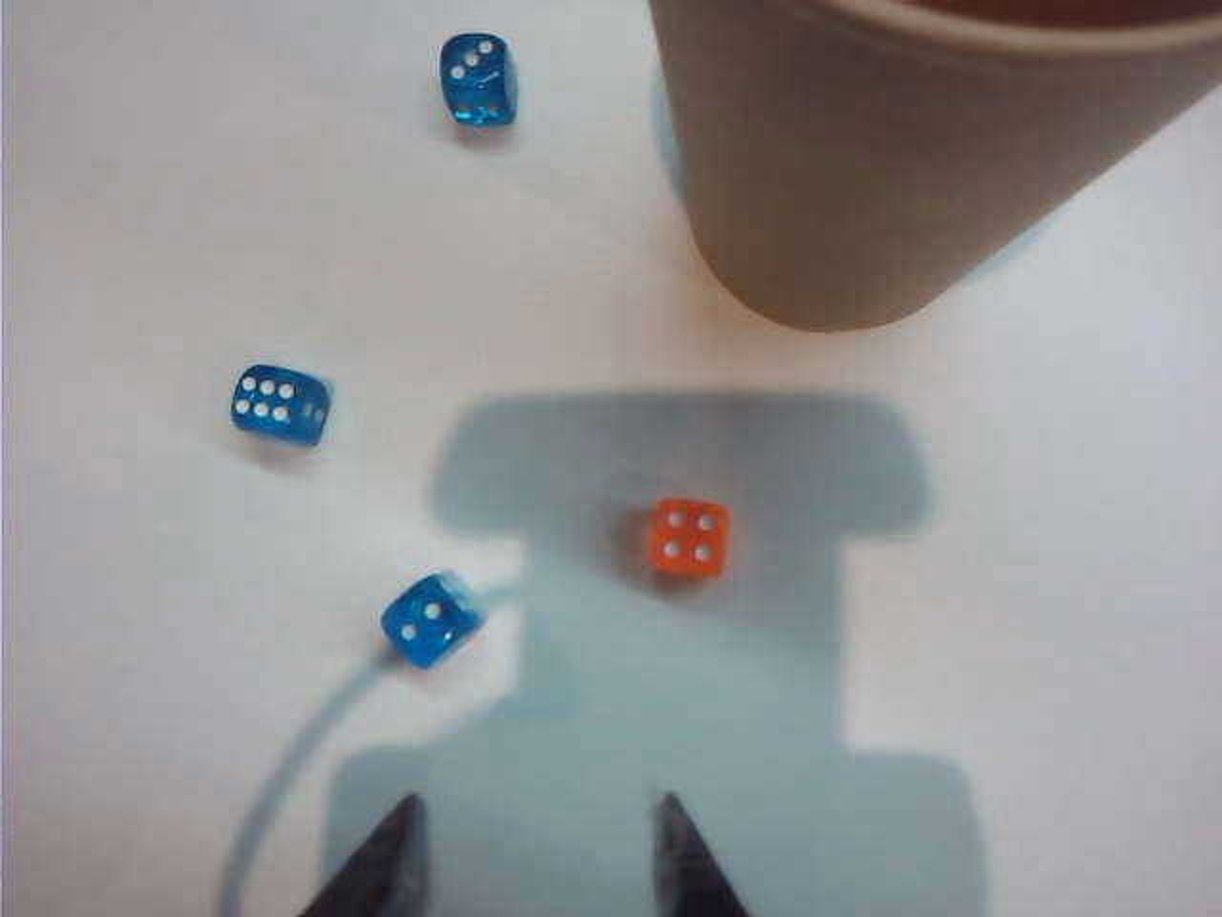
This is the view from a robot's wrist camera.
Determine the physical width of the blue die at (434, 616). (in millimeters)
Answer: That'd be about 13 millimetres.
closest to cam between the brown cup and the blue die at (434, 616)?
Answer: The brown cup is closest.
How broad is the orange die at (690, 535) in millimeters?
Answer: 12 millimetres or so.
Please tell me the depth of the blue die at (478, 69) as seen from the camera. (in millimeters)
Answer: The blue die at (478, 69) sits about 153 millimetres away.
